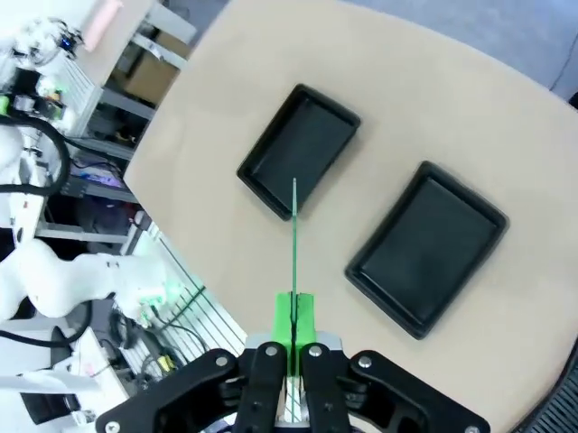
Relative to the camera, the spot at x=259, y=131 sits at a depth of 564 mm.
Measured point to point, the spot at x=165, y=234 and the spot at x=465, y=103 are 612 mm apart.
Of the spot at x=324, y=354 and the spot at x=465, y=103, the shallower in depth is the spot at x=324, y=354.
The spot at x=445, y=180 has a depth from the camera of 380 mm.
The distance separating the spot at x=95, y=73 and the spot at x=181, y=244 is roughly 1318 mm.
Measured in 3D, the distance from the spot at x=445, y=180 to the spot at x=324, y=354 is 350 mm.
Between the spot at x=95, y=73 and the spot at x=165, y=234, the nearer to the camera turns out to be the spot at x=165, y=234.
